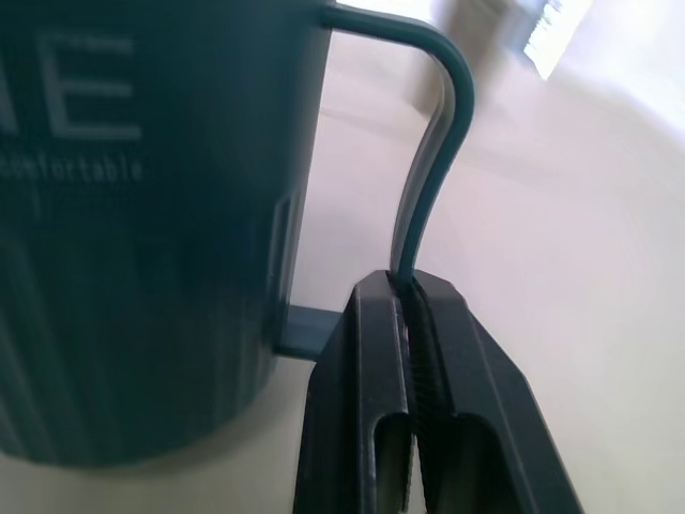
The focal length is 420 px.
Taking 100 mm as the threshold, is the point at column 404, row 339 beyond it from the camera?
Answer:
No
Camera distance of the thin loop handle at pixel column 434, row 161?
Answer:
I'd say 75 mm.
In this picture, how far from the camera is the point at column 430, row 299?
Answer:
About 74 mm.
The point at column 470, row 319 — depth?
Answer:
I'd say 70 mm.
